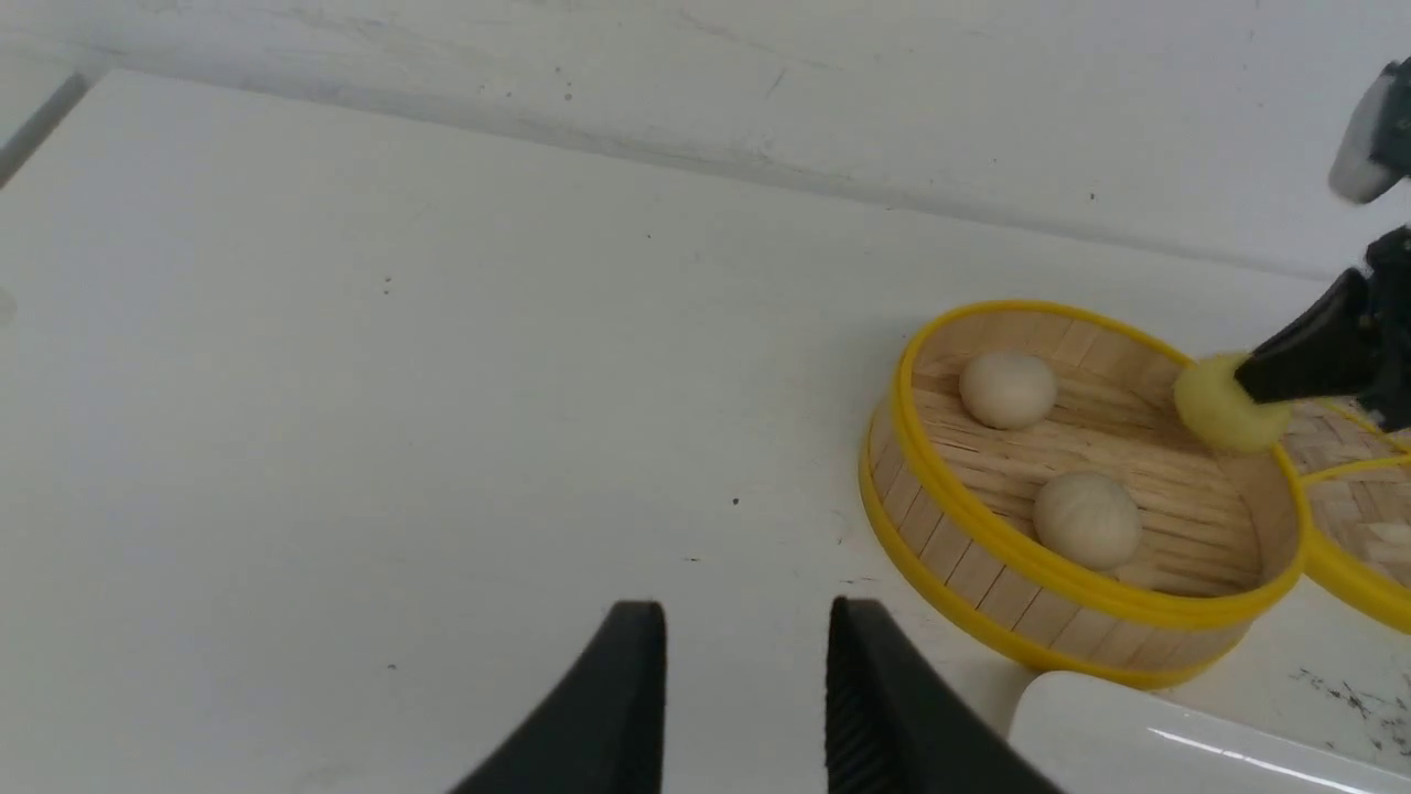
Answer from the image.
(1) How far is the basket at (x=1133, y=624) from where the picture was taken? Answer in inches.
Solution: 17.6 inches
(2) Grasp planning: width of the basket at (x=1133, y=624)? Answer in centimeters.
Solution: 21.1 centimeters
